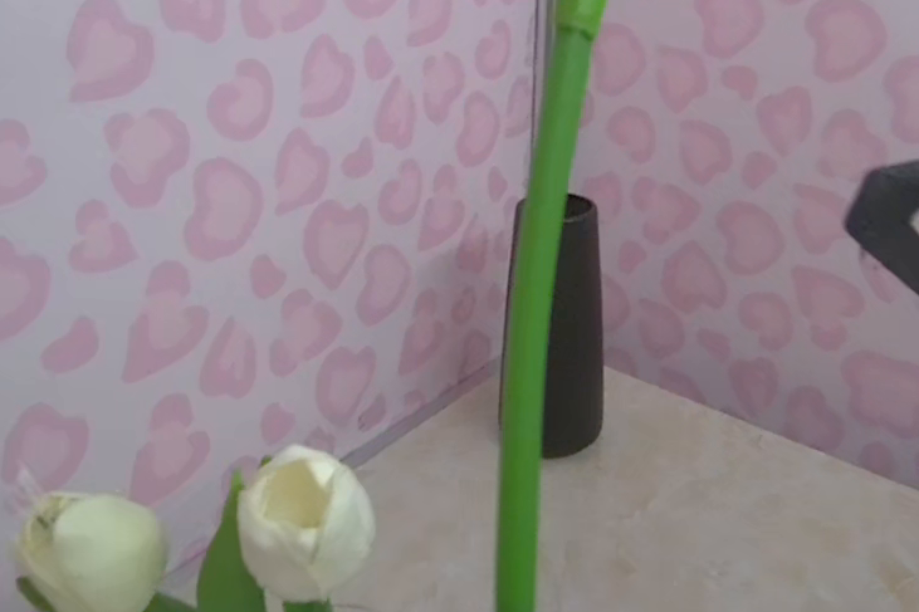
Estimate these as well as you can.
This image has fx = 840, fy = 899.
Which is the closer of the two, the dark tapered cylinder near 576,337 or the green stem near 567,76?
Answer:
The green stem.
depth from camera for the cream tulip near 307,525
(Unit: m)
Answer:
0.206 m.
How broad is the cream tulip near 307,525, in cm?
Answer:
3.5 cm.
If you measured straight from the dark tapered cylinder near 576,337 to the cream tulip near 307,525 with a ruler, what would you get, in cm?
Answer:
54.4 cm.
